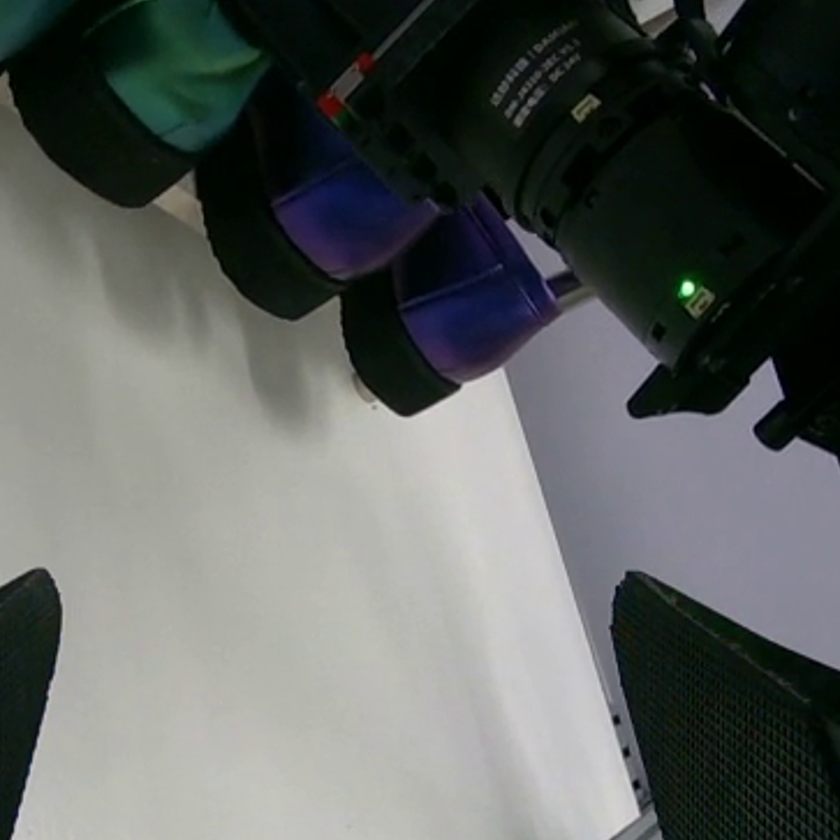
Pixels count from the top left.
1. What lateral offset separates the purple shoe at pixel <461, 301> from the gripper's fingertips?
Right 0.059 m.
2. If the gripper moves 0.4 m in the direction it points, is it still short of the purple shoe at pixel <461, 301>, or not?
Nope.
